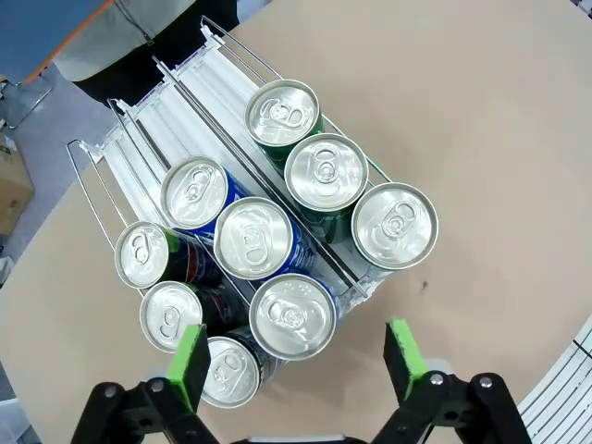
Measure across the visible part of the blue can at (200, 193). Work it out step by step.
Real span ~ 5.0 cm
Endpoints: (175, 225), (222, 167)
Span in pixels = sqrt((222 - 175)**2 + (225 - 167)**2) = 75 px
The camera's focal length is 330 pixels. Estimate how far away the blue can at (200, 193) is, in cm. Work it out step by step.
Depth = focal length * real span / span in pixels = 330 * 5.0 / 75 = 22.0 cm
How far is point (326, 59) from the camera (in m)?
0.376
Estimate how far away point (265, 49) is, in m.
0.393
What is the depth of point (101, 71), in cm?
45.9
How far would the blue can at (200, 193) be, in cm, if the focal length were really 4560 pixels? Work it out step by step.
Depth = focal length * real span / span in pixels = 4560 * 5.0 / 75 = 304.0 cm
